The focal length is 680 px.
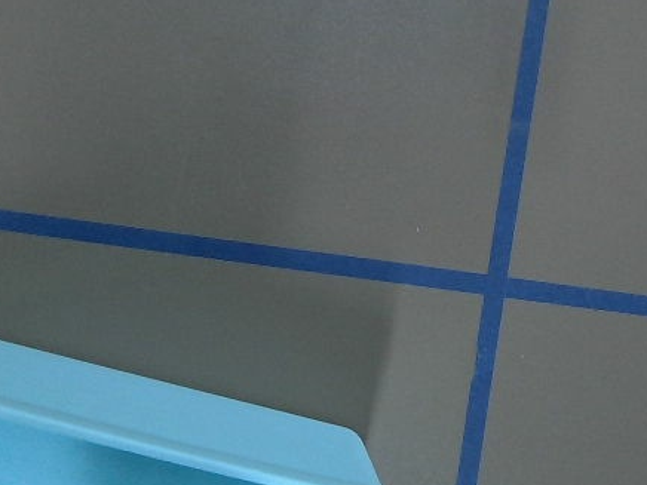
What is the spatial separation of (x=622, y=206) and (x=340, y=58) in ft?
0.511

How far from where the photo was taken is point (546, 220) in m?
0.332

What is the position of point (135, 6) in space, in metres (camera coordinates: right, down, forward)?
(-0.091, -0.114, 0.332)

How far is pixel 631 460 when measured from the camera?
1.103 feet

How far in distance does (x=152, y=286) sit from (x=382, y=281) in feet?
0.369

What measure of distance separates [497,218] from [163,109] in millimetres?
171

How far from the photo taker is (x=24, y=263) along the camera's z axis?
0.339 m

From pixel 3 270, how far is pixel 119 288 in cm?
5.7

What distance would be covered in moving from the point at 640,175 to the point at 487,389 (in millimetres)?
129

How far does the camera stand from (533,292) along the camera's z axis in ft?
1.095

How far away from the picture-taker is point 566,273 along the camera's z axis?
1.092 ft

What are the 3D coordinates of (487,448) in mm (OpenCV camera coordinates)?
(81, 102, 338)

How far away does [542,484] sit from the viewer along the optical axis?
13.30 inches

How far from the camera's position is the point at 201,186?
0.335 meters

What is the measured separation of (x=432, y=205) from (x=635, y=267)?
10.5 centimetres

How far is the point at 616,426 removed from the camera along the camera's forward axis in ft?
1.101

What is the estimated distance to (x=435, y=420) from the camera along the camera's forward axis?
33.8 centimetres

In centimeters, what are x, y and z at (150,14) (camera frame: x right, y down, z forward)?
(-8.4, -11.1, 33.2)
